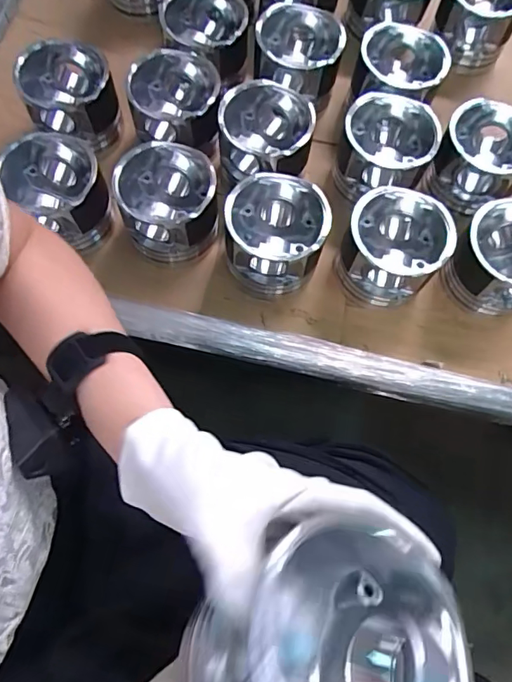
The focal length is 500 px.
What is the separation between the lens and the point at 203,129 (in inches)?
24.31

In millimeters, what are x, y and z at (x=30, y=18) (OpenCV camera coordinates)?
(-339, -484, 755)

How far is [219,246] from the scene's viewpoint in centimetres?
64.2

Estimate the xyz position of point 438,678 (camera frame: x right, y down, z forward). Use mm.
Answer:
(83, 154, 228)

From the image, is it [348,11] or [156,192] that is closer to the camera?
[156,192]

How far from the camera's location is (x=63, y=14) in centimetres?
75.8

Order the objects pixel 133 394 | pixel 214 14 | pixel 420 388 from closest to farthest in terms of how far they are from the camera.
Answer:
pixel 133 394 → pixel 420 388 → pixel 214 14

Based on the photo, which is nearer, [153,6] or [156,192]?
[156,192]

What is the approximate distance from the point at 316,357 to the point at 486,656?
52.7cm

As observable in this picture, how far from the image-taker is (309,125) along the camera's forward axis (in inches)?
24.53

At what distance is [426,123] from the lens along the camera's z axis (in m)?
0.620

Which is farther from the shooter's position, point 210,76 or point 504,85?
point 504,85

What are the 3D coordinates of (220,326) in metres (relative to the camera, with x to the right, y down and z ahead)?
(-0.039, -0.017, 0.556)

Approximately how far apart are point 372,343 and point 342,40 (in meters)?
0.445

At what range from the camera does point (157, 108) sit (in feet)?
1.965

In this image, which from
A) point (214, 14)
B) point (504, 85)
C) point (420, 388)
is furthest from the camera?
point (504, 85)

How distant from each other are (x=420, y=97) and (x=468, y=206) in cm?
14.7

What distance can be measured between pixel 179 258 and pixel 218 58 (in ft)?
0.848

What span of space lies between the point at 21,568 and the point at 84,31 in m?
0.752

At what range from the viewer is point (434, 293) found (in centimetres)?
61.8

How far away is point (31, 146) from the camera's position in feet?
1.968

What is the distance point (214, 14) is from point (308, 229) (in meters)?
0.354

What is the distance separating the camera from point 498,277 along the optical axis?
532 millimetres
